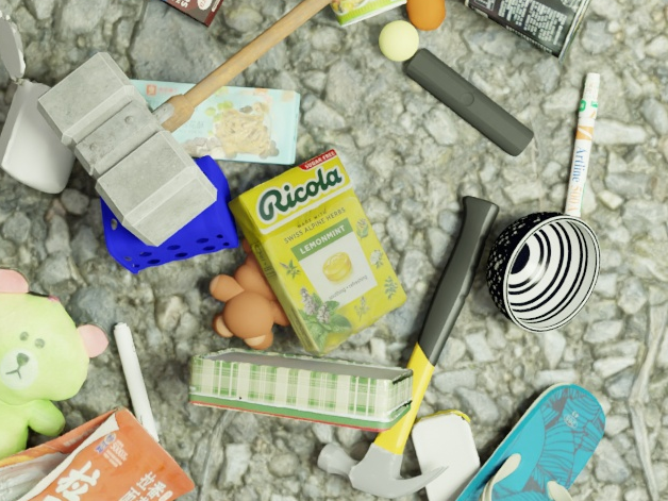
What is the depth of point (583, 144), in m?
0.989
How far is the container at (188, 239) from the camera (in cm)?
97.5
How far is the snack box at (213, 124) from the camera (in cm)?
99.4
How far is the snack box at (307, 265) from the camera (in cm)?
97.8
